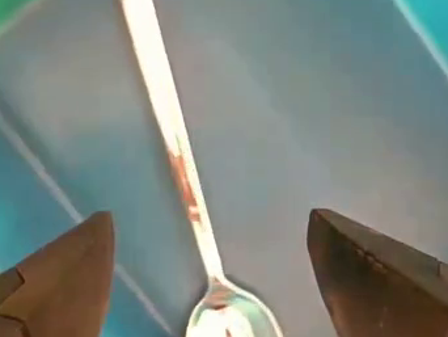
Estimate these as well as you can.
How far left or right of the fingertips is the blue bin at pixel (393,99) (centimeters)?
right: 8.2
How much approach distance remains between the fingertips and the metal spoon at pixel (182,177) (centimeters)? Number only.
7.7
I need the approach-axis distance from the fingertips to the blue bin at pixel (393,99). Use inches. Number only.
3.4
